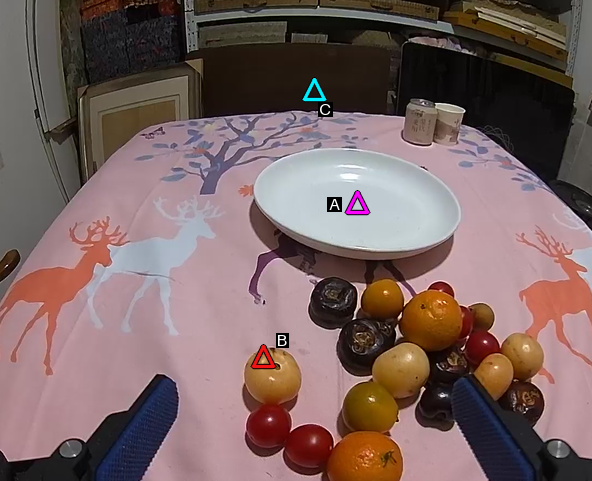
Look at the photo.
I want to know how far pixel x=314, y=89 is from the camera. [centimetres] 139.4 cm.
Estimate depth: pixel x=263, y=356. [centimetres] 22.2 cm.
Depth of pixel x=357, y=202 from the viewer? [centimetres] 43.6 cm.
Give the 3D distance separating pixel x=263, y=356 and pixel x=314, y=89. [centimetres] 140.1 cm.
